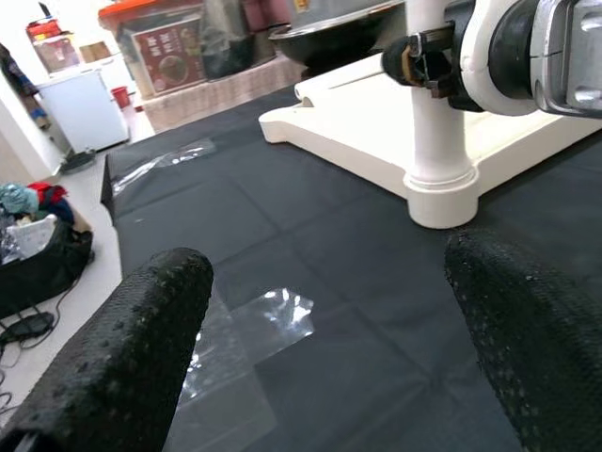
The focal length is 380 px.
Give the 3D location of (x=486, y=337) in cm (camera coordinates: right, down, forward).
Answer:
(3.9, 2.5, 8.1)

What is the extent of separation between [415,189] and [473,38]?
12.7cm

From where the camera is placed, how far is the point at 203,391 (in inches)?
9.20

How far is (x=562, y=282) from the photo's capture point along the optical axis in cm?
6.7

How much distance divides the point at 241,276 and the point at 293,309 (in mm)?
67

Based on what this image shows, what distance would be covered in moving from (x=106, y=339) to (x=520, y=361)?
2.90 inches

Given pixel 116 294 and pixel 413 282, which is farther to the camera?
pixel 413 282

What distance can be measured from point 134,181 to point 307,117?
0.272 metres

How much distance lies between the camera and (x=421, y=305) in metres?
0.252

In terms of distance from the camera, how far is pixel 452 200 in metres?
0.290

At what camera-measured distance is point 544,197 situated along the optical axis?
0.312 meters

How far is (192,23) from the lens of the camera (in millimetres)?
1103

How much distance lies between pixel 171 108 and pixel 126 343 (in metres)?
1.220

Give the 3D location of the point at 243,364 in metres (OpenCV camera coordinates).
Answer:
(-0.040, 0.092, 0.244)

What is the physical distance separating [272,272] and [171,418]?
0.239 meters

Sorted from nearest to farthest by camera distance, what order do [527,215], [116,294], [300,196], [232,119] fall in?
1. [116,294]
2. [527,215]
3. [300,196]
4. [232,119]

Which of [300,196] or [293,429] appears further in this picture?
[300,196]

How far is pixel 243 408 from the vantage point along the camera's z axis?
21.8cm

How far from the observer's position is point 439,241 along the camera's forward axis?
0.990 ft

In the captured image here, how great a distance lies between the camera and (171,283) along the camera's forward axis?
78 mm

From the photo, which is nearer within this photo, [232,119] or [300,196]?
[300,196]

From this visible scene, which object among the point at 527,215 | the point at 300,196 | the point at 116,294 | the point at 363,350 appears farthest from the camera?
the point at 300,196

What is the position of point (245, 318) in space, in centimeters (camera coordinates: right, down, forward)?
(-4.4, 7.1, 27.9)
